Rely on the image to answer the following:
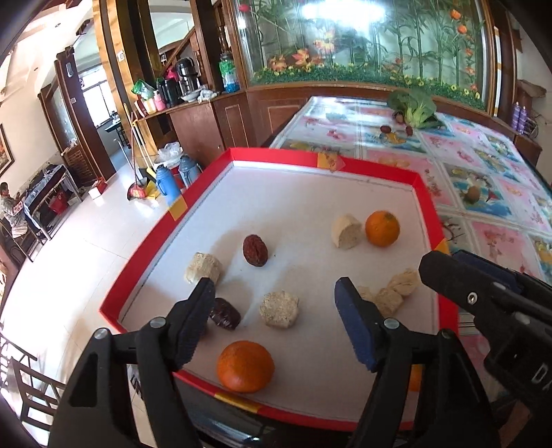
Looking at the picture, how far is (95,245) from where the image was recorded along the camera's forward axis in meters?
1.420

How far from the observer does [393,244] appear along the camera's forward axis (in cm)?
17.3

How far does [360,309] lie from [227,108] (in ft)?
4.903

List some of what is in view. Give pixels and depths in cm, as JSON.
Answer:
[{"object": "pale round cake", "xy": [278, 309], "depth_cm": 13.8}, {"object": "dark date", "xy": [225, 313], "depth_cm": 12.7}, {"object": "red-rimmed tray", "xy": [148, 241], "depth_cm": 17.4}, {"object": "orange", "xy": [245, 366], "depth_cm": 9.3}]

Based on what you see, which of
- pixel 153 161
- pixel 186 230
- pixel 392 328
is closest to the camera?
pixel 392 328

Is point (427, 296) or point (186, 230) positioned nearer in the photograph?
point (427, 296)

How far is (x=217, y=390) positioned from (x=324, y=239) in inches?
5.77

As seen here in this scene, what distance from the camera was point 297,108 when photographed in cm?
121.8

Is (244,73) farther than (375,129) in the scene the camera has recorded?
Yes

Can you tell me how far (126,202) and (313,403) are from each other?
239.5cm

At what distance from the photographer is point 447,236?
17.3 centimetres

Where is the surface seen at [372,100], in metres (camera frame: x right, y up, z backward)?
(0.330, 0.429, -0.566)

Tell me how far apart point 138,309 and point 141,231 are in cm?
160.3

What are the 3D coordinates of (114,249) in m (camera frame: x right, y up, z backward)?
(-1.279, -0.178, -1.346)

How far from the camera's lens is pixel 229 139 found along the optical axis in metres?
1.422

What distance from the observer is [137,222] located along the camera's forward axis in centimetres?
154.8

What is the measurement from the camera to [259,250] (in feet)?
0.547

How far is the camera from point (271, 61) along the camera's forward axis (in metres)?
1.088
